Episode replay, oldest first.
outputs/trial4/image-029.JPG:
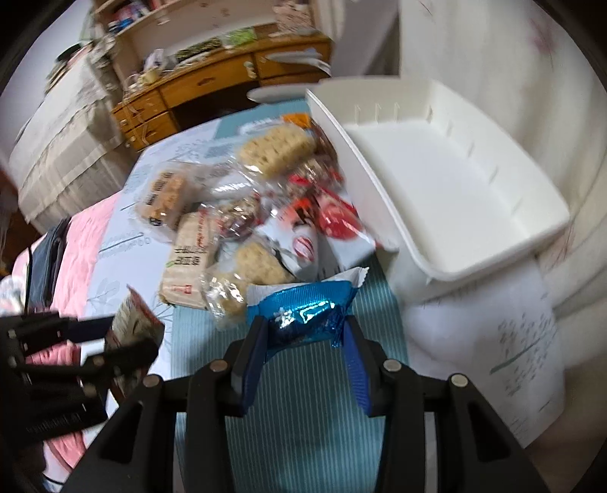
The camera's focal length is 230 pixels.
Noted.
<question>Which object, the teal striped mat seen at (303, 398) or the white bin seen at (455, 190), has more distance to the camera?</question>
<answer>the white bin</answer>
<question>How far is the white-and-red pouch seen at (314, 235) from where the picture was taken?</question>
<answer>16 centimeters</answer>
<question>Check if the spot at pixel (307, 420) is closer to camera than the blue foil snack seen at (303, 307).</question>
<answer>nope</answer>
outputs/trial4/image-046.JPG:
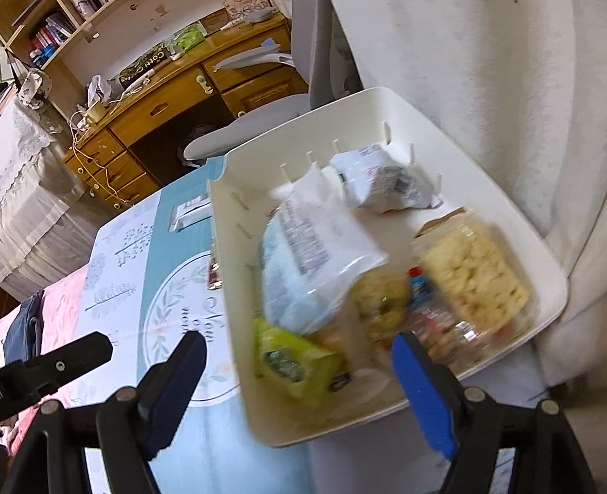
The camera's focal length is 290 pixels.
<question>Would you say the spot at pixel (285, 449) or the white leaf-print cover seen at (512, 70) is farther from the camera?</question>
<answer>the spot at pixel (285, 449)</answer>
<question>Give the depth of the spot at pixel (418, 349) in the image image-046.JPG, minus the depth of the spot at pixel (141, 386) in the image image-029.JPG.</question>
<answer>4 centimeters</answer>
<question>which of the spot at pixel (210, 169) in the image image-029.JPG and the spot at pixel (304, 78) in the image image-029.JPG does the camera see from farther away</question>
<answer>the spot at pixel (304, 78) in the image image-029.JPG</answer>
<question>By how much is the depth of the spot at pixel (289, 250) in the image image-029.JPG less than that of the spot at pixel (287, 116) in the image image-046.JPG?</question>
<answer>33 centimeters</answer>
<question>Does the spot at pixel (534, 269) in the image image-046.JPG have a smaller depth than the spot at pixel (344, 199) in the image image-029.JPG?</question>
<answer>yep</answer>
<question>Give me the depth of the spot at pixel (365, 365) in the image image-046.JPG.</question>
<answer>19 centimeters</answer>
